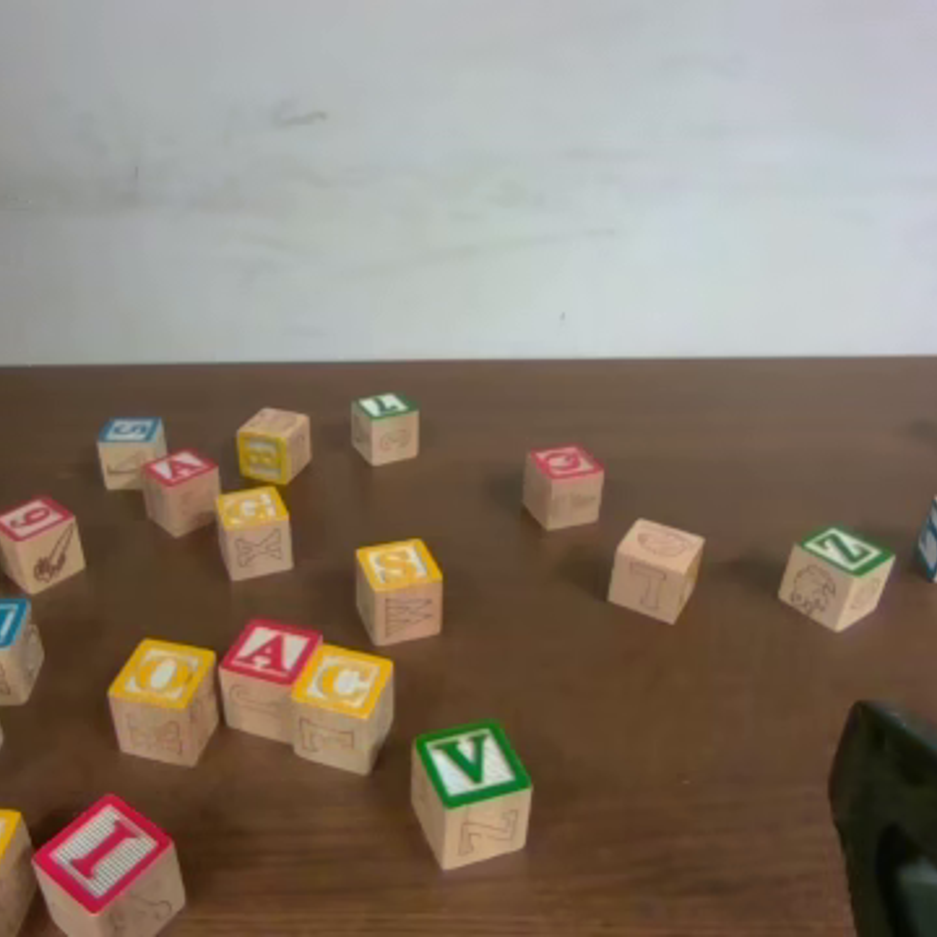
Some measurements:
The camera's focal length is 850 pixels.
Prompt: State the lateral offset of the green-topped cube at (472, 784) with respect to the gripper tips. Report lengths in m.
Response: 0.034 meters to the right

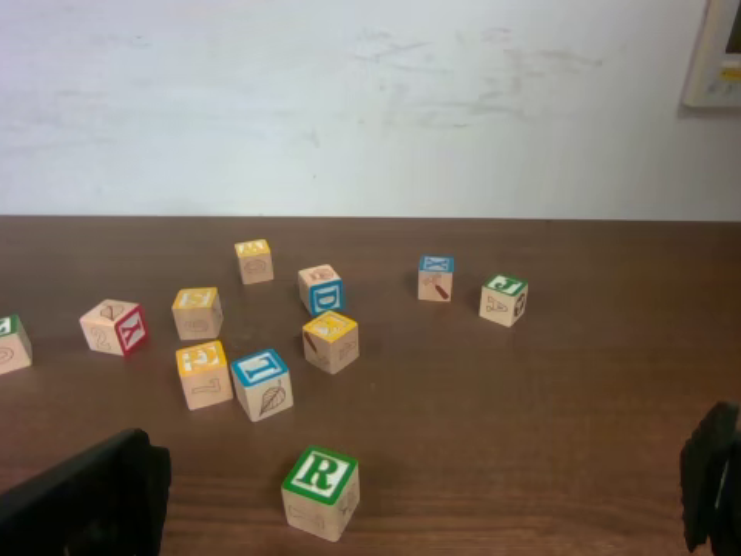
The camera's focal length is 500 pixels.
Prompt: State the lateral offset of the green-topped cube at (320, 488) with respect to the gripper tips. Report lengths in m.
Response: 0.041 meters to the left

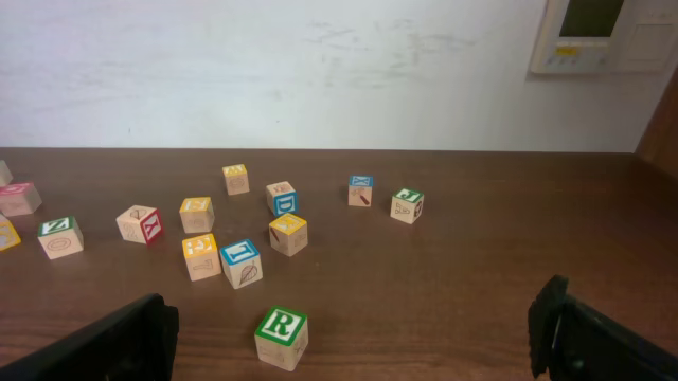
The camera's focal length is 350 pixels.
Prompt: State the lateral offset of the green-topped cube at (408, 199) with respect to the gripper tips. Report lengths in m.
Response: 0.086 meters to the right

